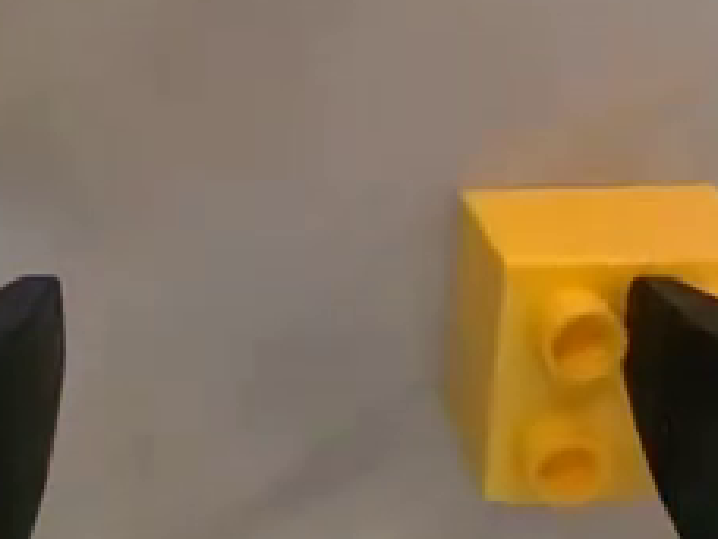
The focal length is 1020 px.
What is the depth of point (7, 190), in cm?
12.2
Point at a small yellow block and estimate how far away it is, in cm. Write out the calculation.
Pixel: (603, 341)
Edges: (623, 187), (623, 499)
Span in pixels = 499 - 187 = 312 px
True span ≈ 3.6 cm
Distance from the camera = focal length * true span / span in pixels = 1020 * 3.6 / 312 = 11.8 cm
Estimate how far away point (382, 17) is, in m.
0.117
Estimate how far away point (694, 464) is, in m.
0.092
